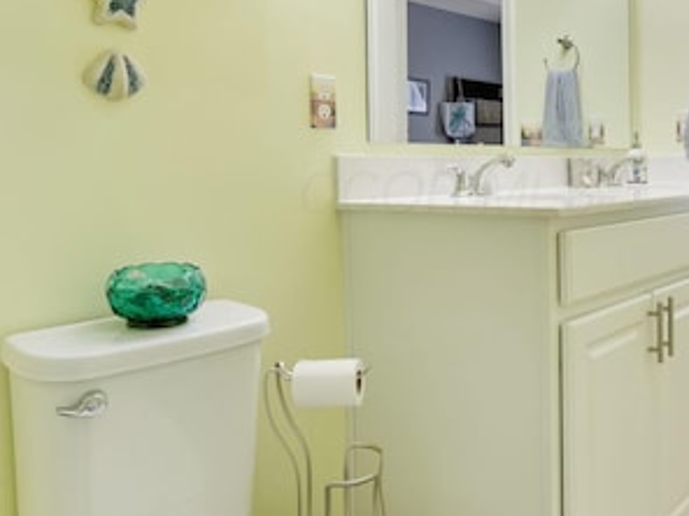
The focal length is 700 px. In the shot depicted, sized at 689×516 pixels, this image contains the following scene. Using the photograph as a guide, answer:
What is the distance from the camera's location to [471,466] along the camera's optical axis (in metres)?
1.33

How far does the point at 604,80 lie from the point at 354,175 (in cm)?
123

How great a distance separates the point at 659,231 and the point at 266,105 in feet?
2.84

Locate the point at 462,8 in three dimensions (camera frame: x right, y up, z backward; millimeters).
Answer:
(321, 679, -1821)

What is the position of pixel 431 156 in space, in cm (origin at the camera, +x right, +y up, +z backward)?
(22, 25, -171)

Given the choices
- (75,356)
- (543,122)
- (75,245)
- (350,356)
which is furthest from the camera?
(543,122)

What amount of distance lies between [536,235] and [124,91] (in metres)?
0.74

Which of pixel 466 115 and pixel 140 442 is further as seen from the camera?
pixel 466 115

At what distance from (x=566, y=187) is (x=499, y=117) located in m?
0.37

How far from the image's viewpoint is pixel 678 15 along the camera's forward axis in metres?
2.29

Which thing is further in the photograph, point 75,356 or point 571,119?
point 571,119

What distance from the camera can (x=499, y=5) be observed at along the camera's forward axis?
1932 mm

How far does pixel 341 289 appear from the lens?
158 centimetres

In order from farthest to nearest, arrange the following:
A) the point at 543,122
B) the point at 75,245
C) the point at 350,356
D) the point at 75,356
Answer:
the point at 543,122
the point at 350,356
the point at 75,245
the point at 75,356

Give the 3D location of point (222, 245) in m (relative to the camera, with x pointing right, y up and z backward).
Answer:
(-0.22, 0.03, -1.39)

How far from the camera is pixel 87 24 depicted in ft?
3.91

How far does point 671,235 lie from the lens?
4.81 feet

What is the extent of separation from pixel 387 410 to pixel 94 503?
0.60 m

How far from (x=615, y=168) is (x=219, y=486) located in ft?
5.39

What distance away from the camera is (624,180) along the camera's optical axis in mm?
2277

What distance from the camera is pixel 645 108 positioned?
2409mm

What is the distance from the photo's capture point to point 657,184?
232cm

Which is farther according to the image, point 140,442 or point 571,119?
point 571,119
